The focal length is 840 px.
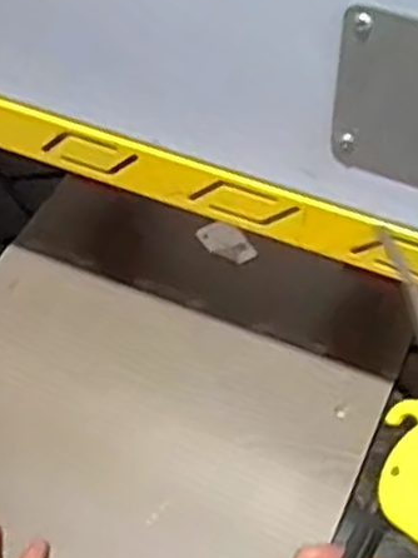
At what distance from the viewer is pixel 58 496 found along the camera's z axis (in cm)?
69.9

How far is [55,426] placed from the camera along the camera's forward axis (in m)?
0.73

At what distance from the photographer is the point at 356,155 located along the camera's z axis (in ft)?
1.61

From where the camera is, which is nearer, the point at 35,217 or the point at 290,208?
the point at 290,208

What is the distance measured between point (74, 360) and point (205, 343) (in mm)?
121

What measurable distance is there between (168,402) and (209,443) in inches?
2.20

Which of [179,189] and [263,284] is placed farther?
[263,284]

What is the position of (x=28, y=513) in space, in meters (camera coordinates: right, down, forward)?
(-0.148, 0.193, 0.690)

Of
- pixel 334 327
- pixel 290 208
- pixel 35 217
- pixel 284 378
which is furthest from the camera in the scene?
pixel 35 217

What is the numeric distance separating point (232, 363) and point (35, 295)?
209mm

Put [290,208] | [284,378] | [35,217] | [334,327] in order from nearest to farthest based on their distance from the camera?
[290,208], [284,378], [334,327], [35,217]

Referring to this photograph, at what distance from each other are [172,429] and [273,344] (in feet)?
0.37

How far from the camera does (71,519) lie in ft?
2.26

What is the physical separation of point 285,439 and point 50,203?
37.6cm

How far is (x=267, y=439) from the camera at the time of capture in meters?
0.69

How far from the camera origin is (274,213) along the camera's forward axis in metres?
0.56

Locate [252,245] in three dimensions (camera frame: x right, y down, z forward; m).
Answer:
(0.044, -0.033, 0.840)

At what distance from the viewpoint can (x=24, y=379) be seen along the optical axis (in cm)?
75.6

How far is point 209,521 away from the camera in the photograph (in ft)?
2.17

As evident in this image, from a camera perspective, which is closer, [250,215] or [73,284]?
[250,215]

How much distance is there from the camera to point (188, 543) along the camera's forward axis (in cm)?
65.4

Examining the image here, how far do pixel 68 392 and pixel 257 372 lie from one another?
170mm

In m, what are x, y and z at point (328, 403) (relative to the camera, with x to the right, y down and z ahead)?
(0.098, 0.102, 0.682)
